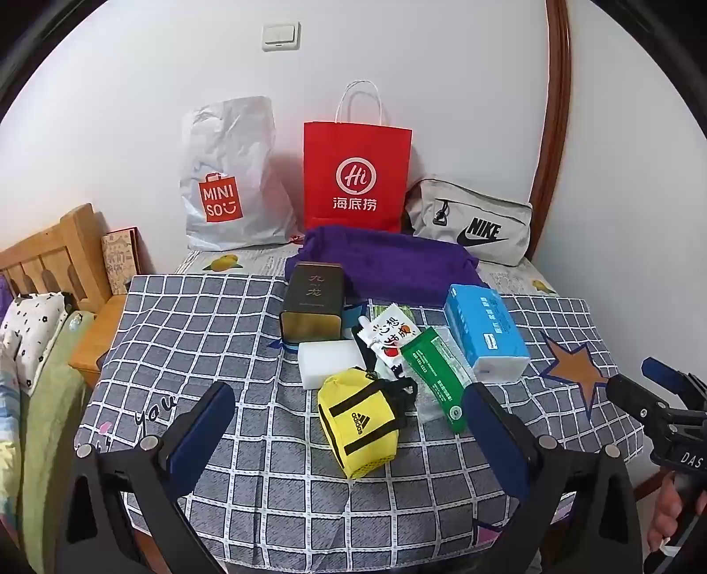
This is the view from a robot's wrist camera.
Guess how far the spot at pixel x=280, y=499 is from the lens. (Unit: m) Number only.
0.205

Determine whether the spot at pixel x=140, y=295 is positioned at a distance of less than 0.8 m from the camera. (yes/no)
yes

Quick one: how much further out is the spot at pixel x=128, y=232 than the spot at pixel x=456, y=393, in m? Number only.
0.319

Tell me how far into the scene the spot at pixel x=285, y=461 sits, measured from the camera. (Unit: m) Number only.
0.232

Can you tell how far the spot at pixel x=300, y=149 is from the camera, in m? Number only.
0.590

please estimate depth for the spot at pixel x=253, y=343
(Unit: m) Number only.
0.352

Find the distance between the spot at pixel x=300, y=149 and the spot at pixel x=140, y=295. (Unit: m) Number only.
0.498

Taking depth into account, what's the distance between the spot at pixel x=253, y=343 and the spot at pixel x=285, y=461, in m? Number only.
0.172

